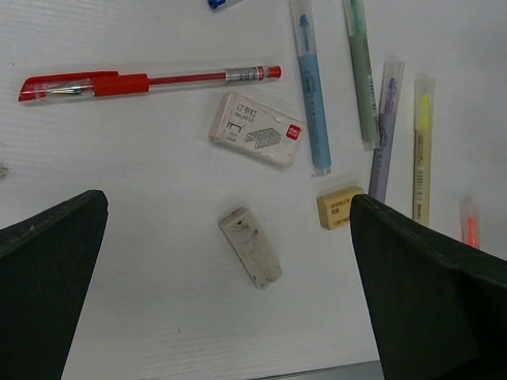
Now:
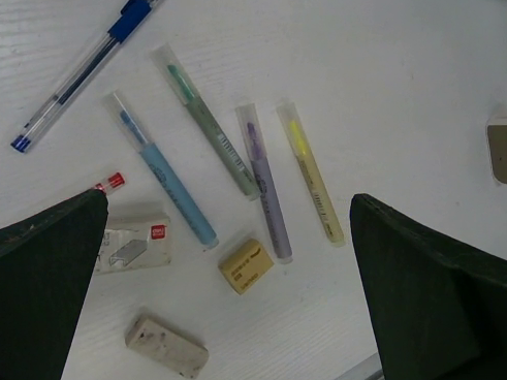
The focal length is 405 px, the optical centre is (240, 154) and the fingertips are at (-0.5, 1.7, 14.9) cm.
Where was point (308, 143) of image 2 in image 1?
[431, 121]
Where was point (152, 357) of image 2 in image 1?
[236, 249]
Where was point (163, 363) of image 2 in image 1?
[243, 260]
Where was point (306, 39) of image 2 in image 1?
[460, 32]
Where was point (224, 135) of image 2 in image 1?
[371, 78]
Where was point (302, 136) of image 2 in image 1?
[429, 113]
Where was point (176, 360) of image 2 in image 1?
[256, 262]
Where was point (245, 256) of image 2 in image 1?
[347, 196]
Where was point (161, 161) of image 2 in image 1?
[316, 73]
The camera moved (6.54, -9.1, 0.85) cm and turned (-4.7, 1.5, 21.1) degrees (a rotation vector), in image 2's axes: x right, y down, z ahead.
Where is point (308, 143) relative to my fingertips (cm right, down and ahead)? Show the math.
Match in image 1: (431, 121)
Lens distortion: small
Without the rotation = (431, 121) rotated by (4.7, -1.5, -21.1) degrees = (391, 23)
Disparity in y = 23 - 143 = -120 px
Pixels from centre = 23 - 154 = -131 px
Depth = (focal length · move down - pixels from centre · move ahead) / disparity = (405 · (-9.1) - (-131) · 0.85) / (-120) = (-3685.5 - (-111.35)) / (-120) = -3574.15 / (-120) = 29.8 cm
Right of the camera = (x - centre x) · depth / focal length = (308 - 240) · 29.8 / 405 = 5.0 cm
Down from the camera = (y - centre y) · depth / focal length = (143 - 154) · 29.8 / 405 = -0.8 cm
From the fingertips = (right, down, depth) - fingertips = (5.0, -0.8, 29.8) - (-0.5, 1.7, 14.9) = (5.5, -2.5, 14.9) cm
If I closed now, would that point be between the fingertips? no
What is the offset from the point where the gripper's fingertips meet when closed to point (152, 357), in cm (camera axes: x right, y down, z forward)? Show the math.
Match in image 1: (236, 249)
Lens distortion: small
Without the rotation = (236, 249) rotated by (4.7, -1.5, -21.1) degrees = (254, 212)
Disparity in y = 212 - 357 = -145 px
Pixels from centre = 212 - 154 = 58 px
Depth = (focal length · move down - pixels from centre · move ahead) / disparity = (405 · (-9.1) - 58 · 0.85) / (-145) = (-3685.5 - 49.3) / (-145) = -3734.8 / (-145) = 25.8 cm
Right of the camera ≈ -5.7 cm
Down from the camera ≈ 13.1 cm
From the fingertips = (right, down, depth) - fingertips = (-5.7, 13.1, 25.8) - (-0.5, 1.7, 14.9) = (-5.2, 11.4, 10.9) cm
If I closed now, would that point be between the fingertips? no
